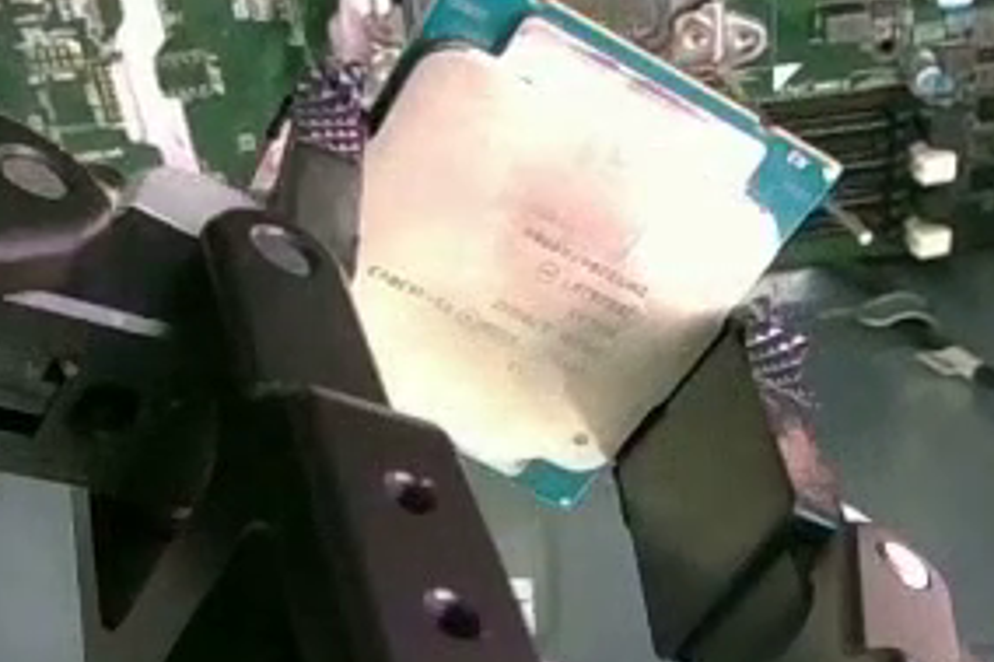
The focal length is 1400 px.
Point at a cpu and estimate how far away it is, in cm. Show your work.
Position in the image: (582, 253)
Edge pixels: (367, 141), (709, 339)
Size in the image = √((709 - 367)² + (339 - 141)²) = 395 px
True size ≈ 4.2 cm
Distance from the camera = focal length × true size / size in the image = 1400 × 4.2 / 395 = 14.9 cm
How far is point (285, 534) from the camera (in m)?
0.085
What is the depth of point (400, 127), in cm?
14.0
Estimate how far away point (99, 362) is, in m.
0.102
